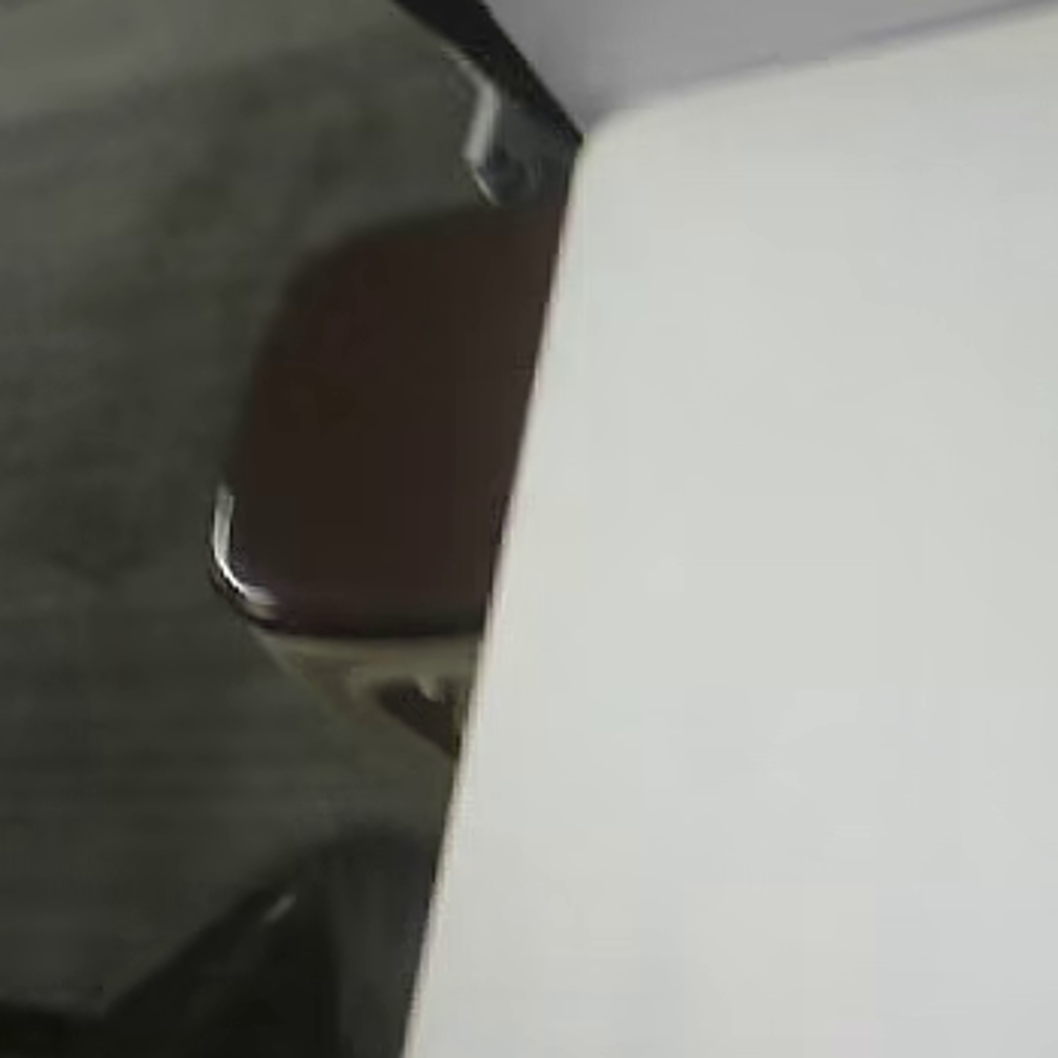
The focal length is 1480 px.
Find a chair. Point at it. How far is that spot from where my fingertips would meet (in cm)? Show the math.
Where the fingertips would meet: at (720, 999), depth ≈ 12.0 cm
Chair: at (370, 460), depth ≈ 87.3 cm
Forward = object depth - fingertip depth = 87.3 - 12.0 = 75.3 cm
Right of the fingertips ≈ -19.2 cm
Down from the fingertips ≈ -11.3 cm
Total distance = sqrt(forward^2 + right^2 + down^2) = sqrt(75.3^2 + (-19.2)^2 + (-11.3)^2) = 78.5 cm
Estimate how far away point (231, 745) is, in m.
1.45
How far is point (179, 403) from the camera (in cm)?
169.3
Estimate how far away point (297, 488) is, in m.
0.89
